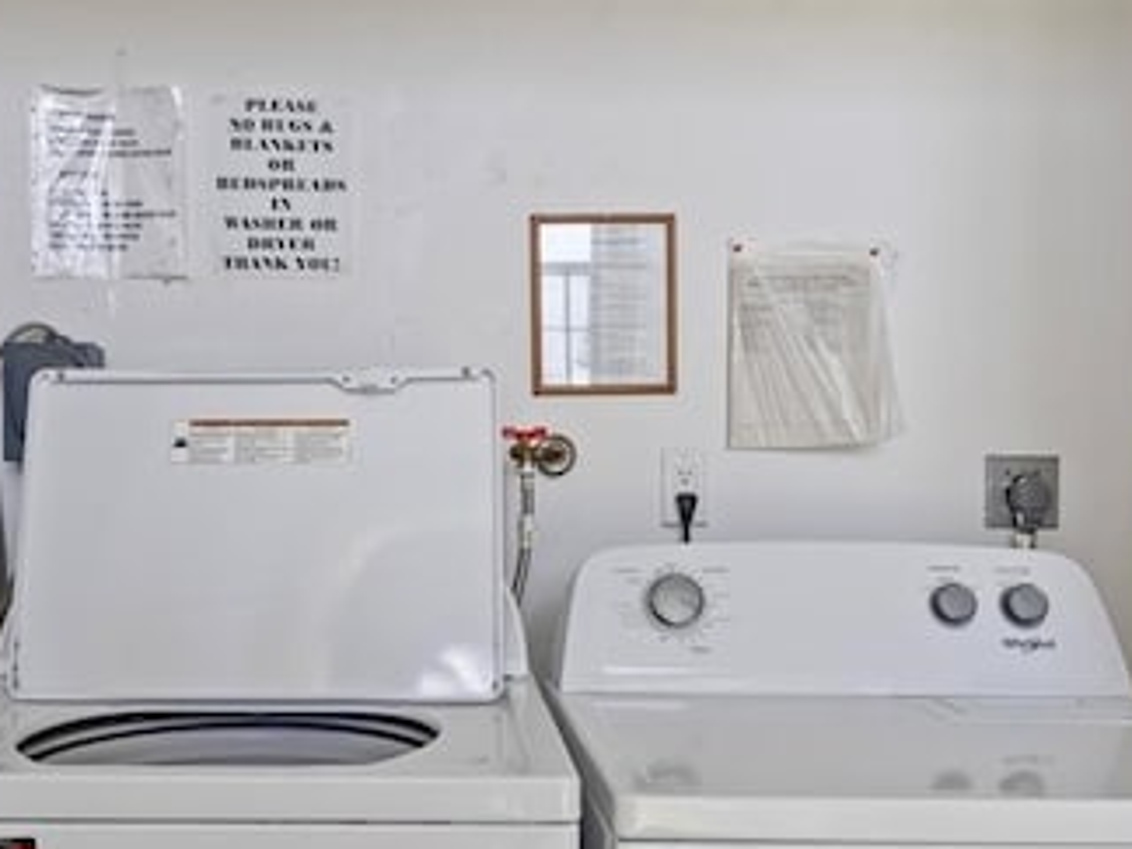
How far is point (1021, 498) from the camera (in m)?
1.60
